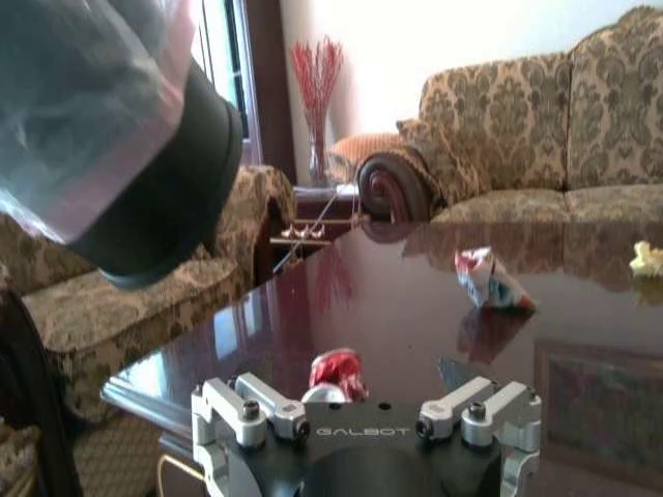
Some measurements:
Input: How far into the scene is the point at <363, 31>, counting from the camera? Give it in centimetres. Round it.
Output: Somewhere near 236 cm.
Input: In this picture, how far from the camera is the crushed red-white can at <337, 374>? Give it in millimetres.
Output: 310 mm or so.
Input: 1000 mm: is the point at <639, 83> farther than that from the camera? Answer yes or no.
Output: Yes
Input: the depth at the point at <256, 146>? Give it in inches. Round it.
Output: The camera is 99 in from the point at <256, 146>.
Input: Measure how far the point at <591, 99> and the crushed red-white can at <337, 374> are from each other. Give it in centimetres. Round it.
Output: About 184 cm, straight-line.
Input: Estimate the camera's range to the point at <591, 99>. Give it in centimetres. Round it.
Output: I'd estimate 157 cm.
